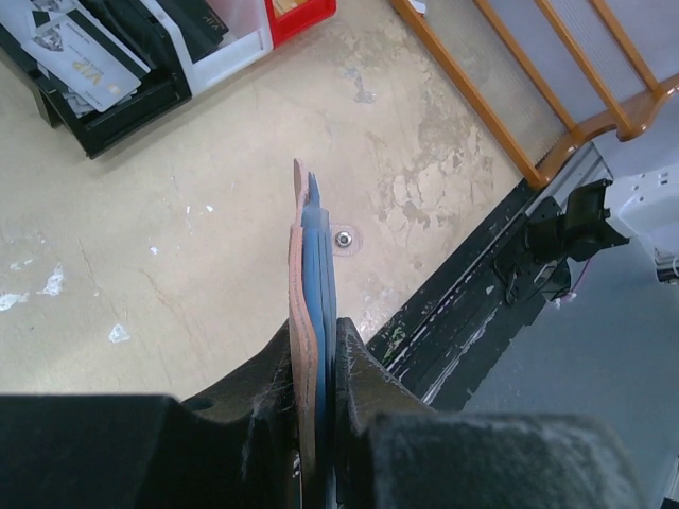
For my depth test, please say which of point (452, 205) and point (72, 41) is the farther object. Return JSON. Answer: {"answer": "point (452, 205)"}
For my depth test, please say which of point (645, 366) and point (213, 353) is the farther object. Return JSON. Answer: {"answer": "point (645, 366)"}
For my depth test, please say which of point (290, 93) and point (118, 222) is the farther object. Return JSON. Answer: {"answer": "point (290, 93)"}
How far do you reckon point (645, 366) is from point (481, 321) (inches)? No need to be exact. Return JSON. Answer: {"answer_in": 16}
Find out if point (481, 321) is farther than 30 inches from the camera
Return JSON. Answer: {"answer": false}
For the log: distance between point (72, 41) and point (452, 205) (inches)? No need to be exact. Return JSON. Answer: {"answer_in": 19}
